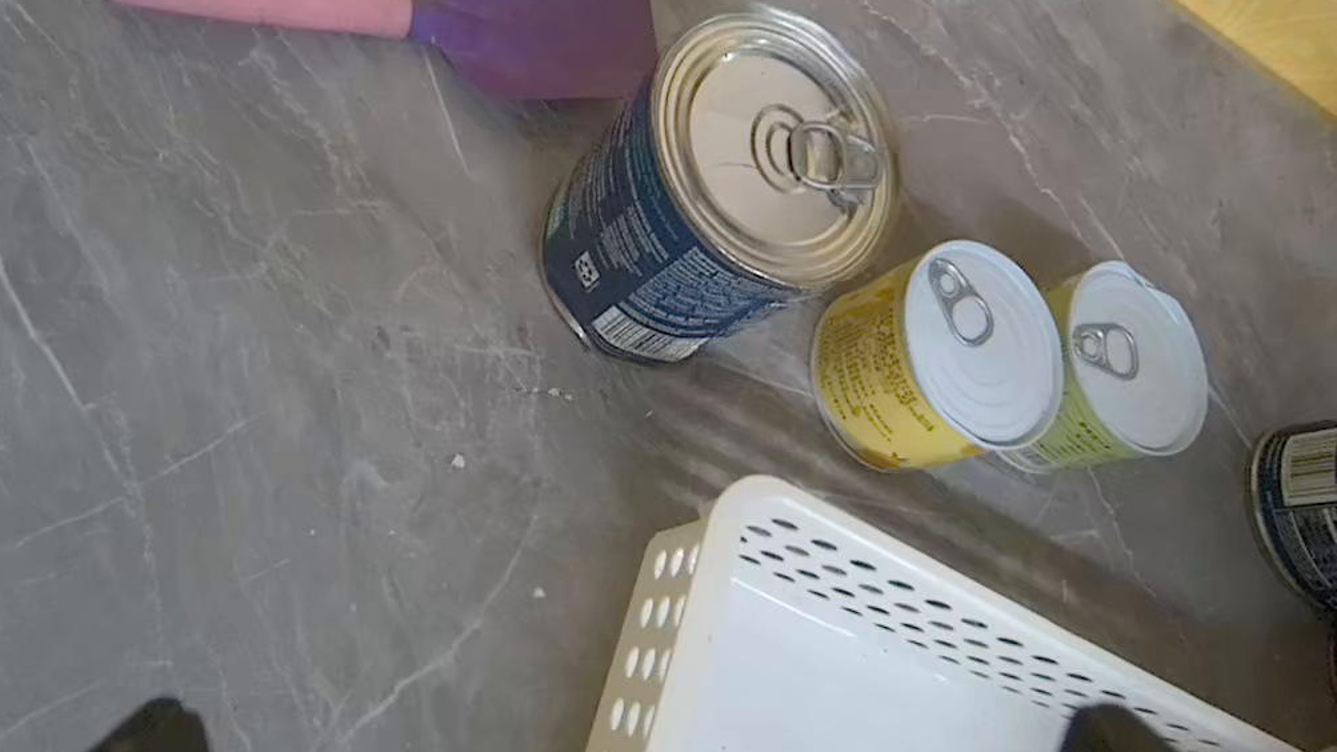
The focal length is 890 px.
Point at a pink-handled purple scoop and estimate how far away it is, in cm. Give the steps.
Location: (536, 18)
Edge pixels: (122, 5), (652, 19)
Size in pixels = sqrt((652 - 122)**2 + (19 - 5)**2) = 530 px
Actual size ~ 19.5 cm
Distance = focal length * actual size / size in pixels = 890 * 19.5 / 530 = 32.7 cm
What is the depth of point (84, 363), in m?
0.276
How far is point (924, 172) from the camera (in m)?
0.439
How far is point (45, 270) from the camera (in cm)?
28.0
